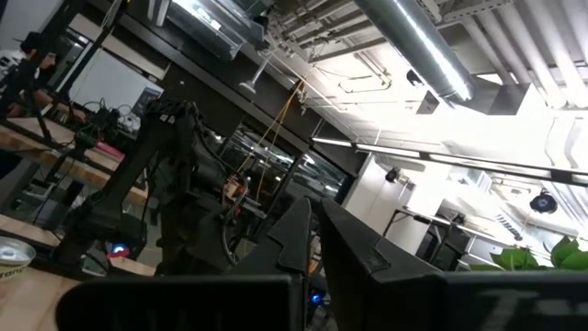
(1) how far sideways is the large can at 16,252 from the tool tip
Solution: 333 millimeters to the left
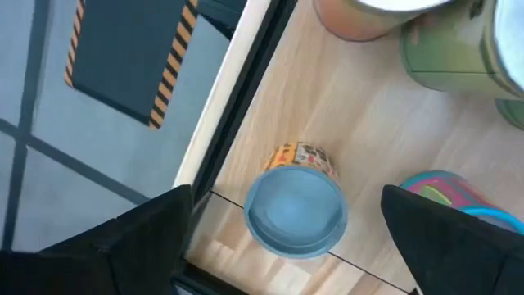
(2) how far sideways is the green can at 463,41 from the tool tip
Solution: 72 millimeters to the right
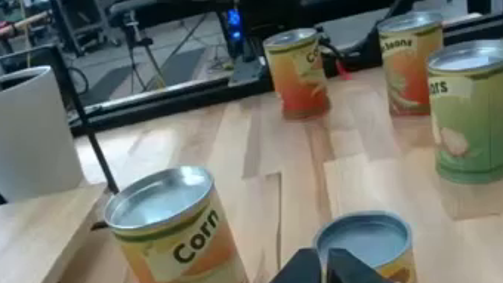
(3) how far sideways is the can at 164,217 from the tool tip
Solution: 75 millimeters to the left
